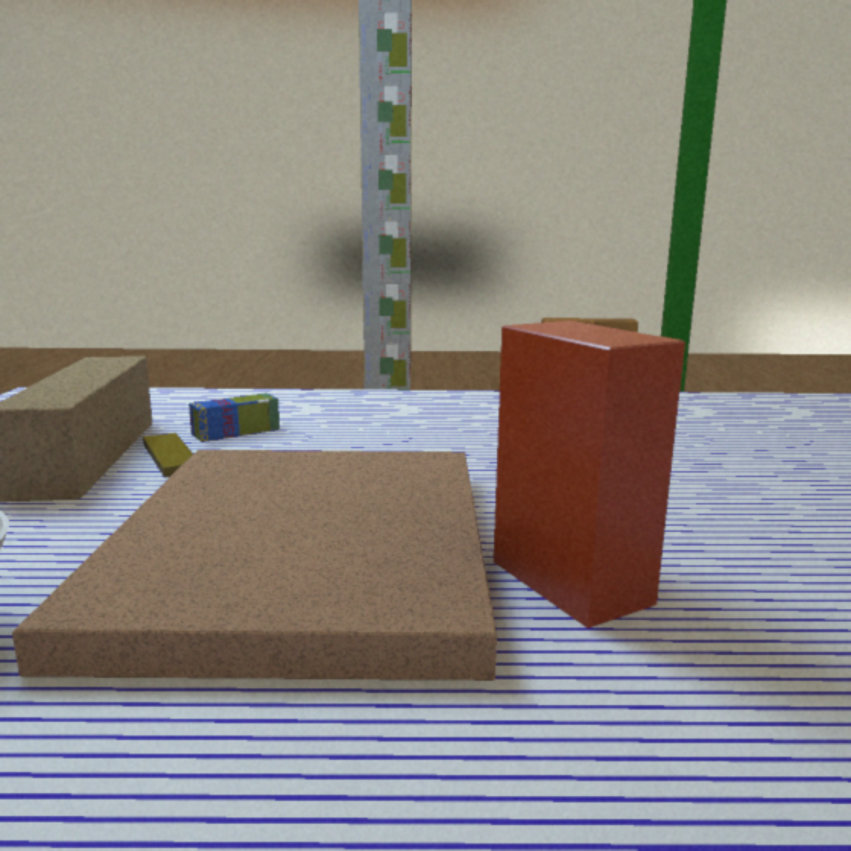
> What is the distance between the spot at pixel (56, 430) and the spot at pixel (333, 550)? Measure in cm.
21.0
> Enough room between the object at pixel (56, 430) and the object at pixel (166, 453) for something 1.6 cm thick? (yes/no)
no
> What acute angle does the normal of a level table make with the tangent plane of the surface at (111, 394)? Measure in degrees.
0
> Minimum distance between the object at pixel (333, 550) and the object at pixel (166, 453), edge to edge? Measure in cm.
1.1
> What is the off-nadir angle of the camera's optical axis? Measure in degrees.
74
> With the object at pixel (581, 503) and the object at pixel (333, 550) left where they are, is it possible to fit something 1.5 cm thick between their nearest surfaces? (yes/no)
no
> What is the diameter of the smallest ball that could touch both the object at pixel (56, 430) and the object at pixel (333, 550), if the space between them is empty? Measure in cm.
6.0
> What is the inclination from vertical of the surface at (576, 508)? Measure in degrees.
0
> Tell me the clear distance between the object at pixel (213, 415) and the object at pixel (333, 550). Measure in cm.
8.3
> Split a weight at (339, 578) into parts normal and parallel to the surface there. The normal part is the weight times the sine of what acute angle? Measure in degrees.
90
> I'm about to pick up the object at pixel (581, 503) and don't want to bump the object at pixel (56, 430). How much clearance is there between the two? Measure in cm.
25.9
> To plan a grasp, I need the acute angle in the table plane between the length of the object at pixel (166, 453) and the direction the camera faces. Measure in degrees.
30
